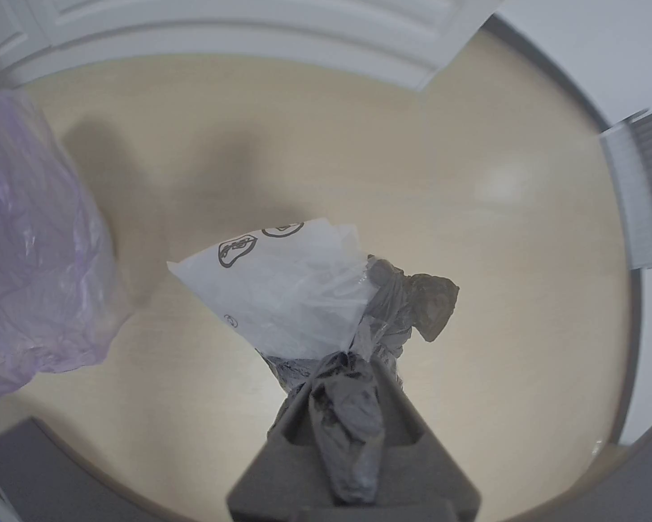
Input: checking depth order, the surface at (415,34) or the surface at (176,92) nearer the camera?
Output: The surface at (415,34).
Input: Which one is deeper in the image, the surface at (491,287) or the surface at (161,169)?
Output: The surface at (491,287) is further away.
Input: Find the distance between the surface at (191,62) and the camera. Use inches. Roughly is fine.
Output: That's 12 inches.
